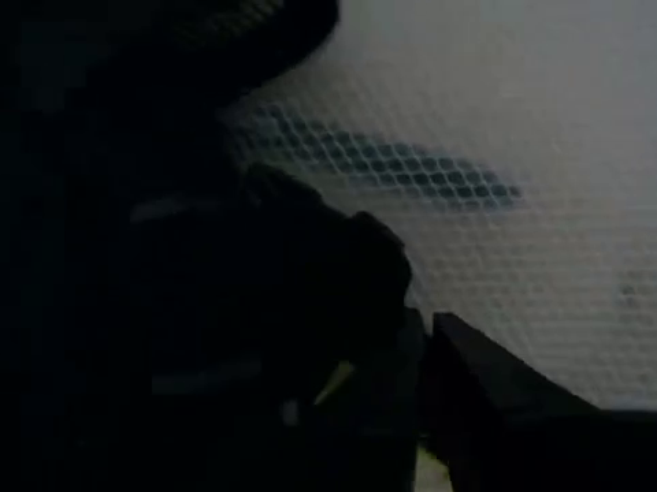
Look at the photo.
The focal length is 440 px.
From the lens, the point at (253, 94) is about 0.138 m away.
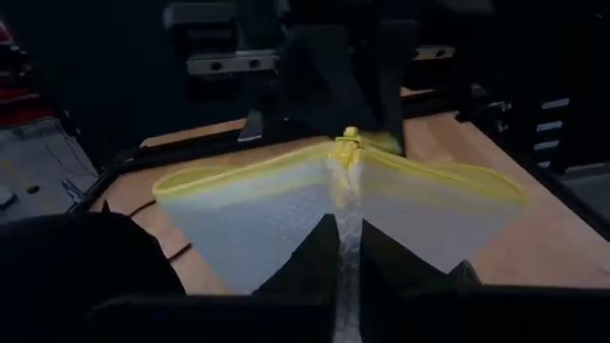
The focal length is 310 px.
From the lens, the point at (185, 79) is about 0.167 m away.
